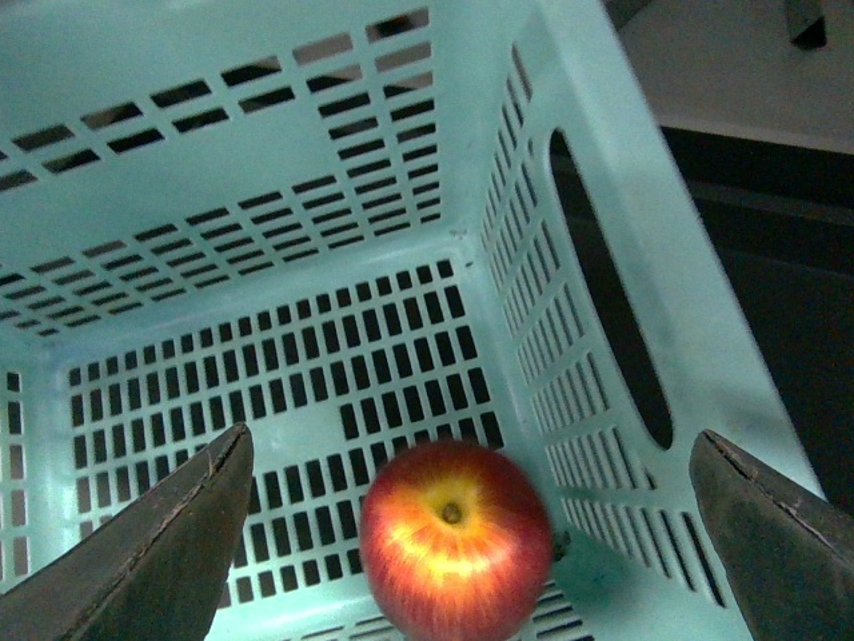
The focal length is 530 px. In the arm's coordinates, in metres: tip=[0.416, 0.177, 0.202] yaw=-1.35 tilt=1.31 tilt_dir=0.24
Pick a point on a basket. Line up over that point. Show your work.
Basket: pixel (283, 221)
Going straight down, the gripper lands at: (473, 619)
Error right in the picture: about -0.091 m
Error up in the picture: about 0.188 m
Picture right, in the arm's axes = (cos(yaw), sin(yaw)) = (cos(-1.35), sin(-1.35)) = (0.219, -0.976)
Picture up, in the arm's axes = (-sin(yaw), cos(yaw)) = (0.976, 0.219)
Move = error right * picture right + error up * picture up = -0.091 * (0.219, -0.976) + 0.188 * (0.976, 0.219) = (0.164, 0.130) m
Target = tip + move = (0.416, 0.177) + (0.164, 0.130) = (0.580, 0.307) m
Length of the move = sqrt(0.164^2 + 0.130^2) = 0.209 m
Lined up before moving (within 0.02 m)? 0.209 >= 0.02, so no
